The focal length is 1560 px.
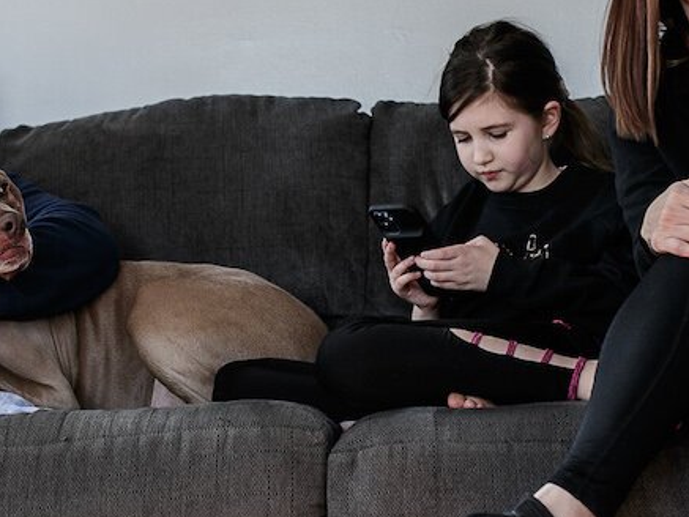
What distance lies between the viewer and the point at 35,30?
323 centimetres

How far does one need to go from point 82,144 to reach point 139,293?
373 millimetres

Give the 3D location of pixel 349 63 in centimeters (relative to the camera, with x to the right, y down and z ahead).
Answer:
(1, -39, 314)

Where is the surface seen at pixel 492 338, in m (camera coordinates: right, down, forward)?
(0.20, 0.11, 2.15)

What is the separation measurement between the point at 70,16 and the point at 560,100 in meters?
1.18

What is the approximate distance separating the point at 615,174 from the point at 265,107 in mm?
812

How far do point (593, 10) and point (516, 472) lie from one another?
4.63ft

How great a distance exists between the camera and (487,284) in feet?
7.60

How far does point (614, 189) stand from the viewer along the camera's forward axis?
2.36m

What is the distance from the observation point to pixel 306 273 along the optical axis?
2.70 meters

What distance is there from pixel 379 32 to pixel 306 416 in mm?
1289

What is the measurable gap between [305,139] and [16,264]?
61cm

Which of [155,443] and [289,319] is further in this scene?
[289,319]

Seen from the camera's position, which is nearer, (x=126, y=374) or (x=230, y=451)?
(x=230, y=451)

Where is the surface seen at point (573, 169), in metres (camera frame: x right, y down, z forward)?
(0.36, -0.14, 2.48)

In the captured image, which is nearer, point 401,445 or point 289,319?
point 401,445

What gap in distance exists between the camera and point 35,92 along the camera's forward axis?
322 cm

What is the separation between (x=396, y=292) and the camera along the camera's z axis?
2.43 metres

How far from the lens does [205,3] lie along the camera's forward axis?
3186mm

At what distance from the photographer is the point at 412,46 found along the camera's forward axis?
311 cm

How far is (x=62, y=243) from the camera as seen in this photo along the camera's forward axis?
8.18ft
